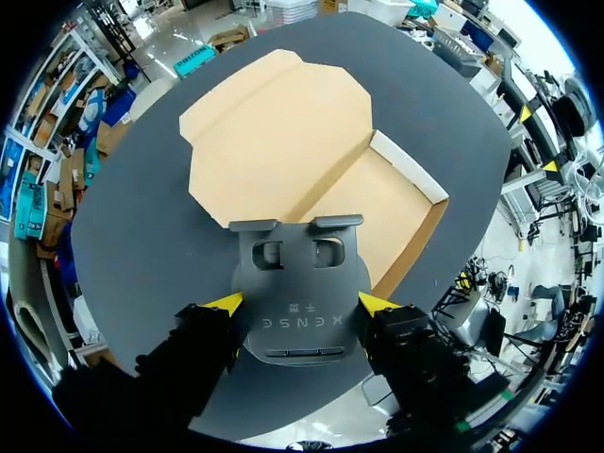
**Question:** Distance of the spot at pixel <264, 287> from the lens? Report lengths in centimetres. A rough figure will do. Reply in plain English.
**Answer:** The distance from the camera to the spot at pixel <264, 287> is 9 centimetres.

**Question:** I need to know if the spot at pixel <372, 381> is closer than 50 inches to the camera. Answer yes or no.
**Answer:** Yes

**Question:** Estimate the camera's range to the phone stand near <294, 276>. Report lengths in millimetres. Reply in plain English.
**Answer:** The phone stand near <294, 276> sits 87 millimetres from the camera.

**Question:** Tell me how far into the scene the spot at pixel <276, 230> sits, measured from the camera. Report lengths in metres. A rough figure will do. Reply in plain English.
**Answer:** Seen from the camera, the spot at pixel <276, 230> lies at a depth of 0.09 metres.

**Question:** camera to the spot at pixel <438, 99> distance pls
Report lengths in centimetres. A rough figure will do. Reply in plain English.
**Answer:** The spot at pixel <438, 99> has a depth from the camera of 30 centimetres.

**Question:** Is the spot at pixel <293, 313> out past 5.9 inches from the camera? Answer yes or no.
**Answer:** No

